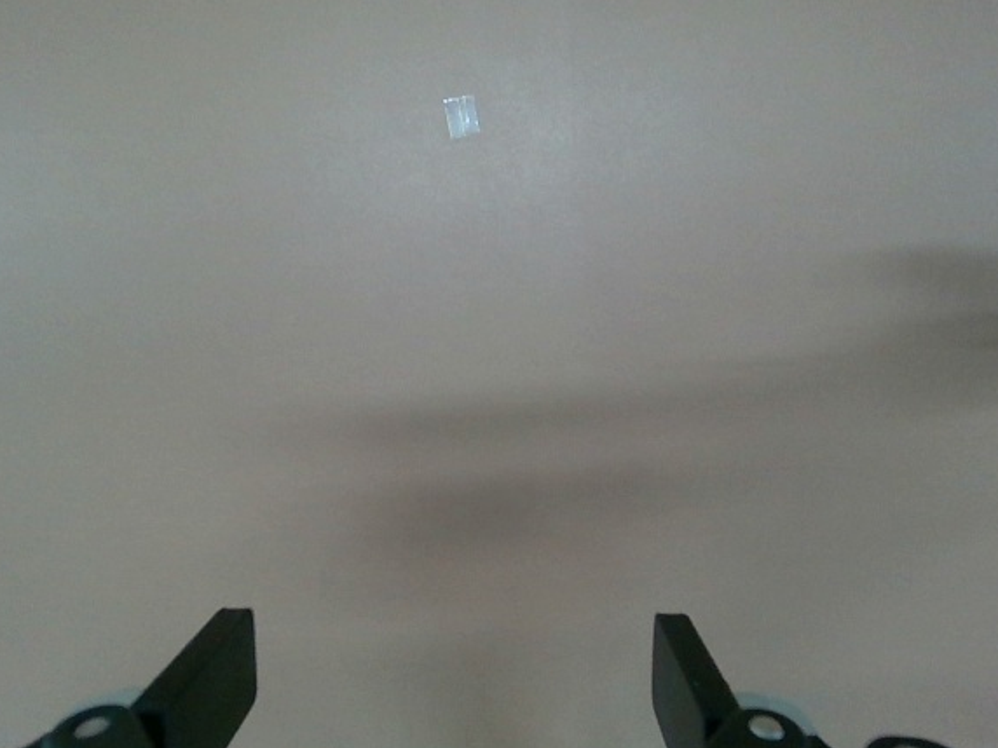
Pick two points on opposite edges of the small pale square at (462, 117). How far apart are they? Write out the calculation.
True size ~ 3.2 cm
Edges: (458, 96), (466, 137)
Size in the image = sqrt((466 - 458)**2 + (137 - 96)**2) = 42 px
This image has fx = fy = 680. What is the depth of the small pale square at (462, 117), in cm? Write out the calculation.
Distance from the camera = focal length * true size / size in the image = 680 * 3.2 / 42 = 51.8 cm
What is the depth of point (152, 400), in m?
0.592
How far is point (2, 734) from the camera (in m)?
0.668
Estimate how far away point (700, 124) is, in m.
0.528
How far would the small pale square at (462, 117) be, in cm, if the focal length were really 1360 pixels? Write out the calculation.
Distance from the camera = focal length * true size / size in the image = 1360 * 3.2 / 42 = 103.6 cm
